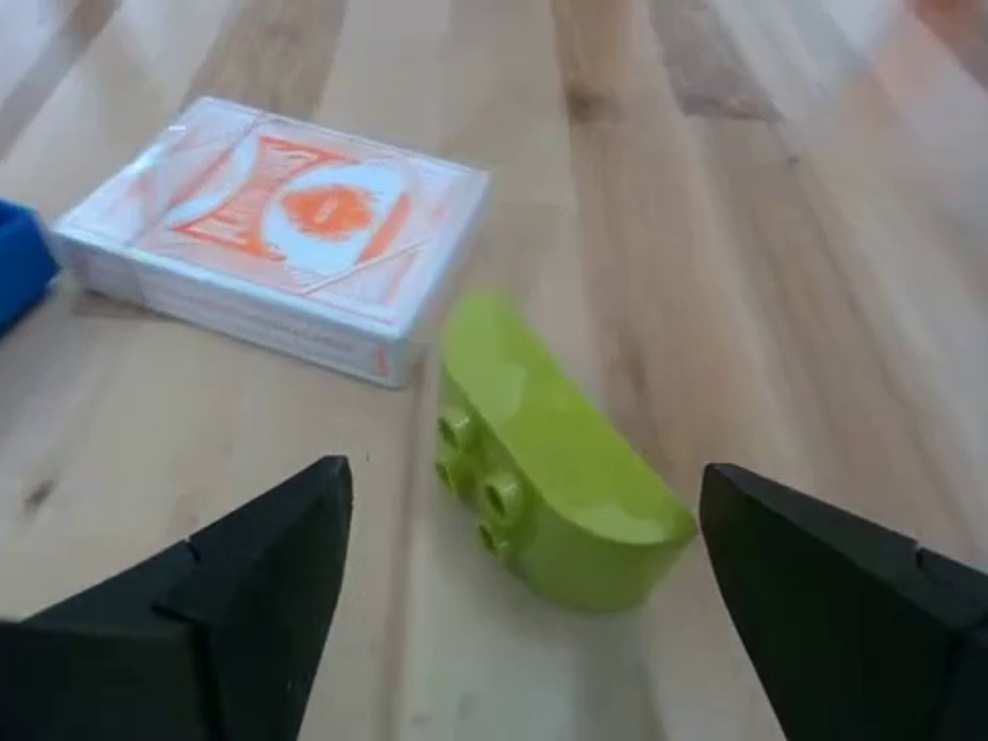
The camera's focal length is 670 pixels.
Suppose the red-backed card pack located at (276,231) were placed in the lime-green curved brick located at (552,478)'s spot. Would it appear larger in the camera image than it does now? Yes
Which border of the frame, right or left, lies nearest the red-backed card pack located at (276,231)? Left
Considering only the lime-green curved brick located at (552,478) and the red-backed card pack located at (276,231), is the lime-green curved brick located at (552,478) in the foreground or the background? The foreground
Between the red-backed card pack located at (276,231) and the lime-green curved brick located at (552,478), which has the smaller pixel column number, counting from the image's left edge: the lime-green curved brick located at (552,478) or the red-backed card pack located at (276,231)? The red-backed card pack
